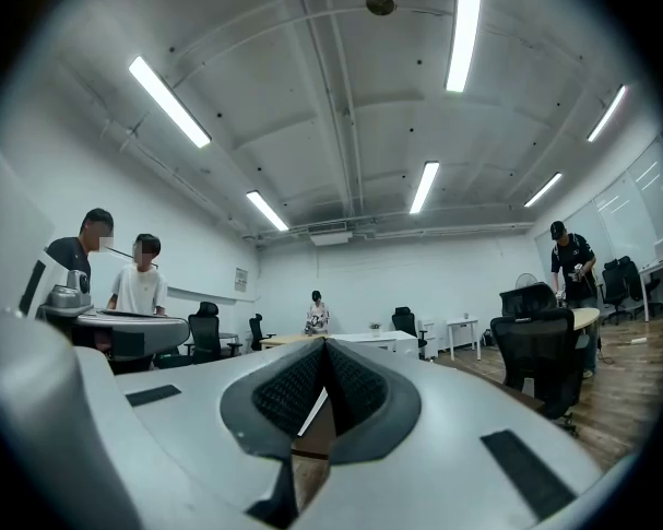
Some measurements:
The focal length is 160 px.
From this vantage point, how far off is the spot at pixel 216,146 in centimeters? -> 168 cm
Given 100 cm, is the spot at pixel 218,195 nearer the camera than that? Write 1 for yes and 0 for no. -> 0
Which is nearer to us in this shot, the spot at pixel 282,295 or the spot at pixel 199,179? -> The spot at pixel 199,179
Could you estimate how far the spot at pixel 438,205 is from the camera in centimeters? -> 404 cm
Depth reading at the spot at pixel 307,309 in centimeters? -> 423 cm
